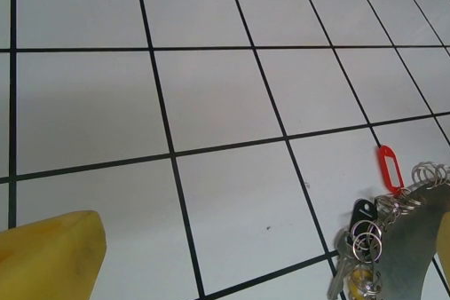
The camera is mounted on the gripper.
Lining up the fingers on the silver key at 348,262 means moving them 60 mm to the right and 157 mm down.
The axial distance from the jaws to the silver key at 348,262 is 115 mm.
